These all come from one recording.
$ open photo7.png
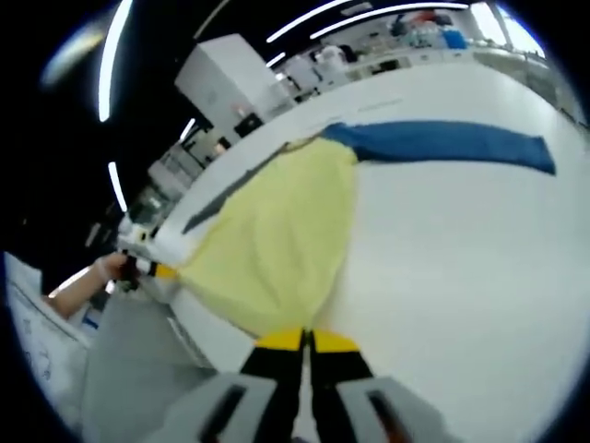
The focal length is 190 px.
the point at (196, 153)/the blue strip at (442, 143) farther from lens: The point at (196, 153)
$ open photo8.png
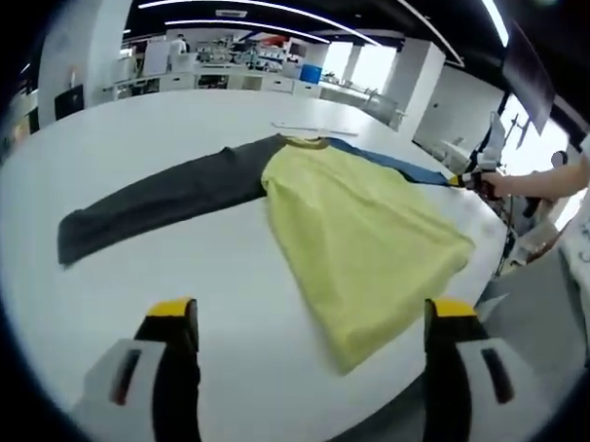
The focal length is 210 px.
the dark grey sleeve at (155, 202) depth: 8.6 in
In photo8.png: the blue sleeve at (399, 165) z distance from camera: 20.1 in
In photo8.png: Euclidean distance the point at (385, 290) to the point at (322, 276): 2.9 in
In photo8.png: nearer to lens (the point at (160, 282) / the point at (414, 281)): The point at (160, 282)
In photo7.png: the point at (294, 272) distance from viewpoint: 6.8 in
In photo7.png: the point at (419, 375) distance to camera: 3.1 in
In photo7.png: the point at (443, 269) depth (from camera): 4.4 in
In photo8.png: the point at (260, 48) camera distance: 177.6 in
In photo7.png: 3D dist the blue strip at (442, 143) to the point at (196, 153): 279.0 in
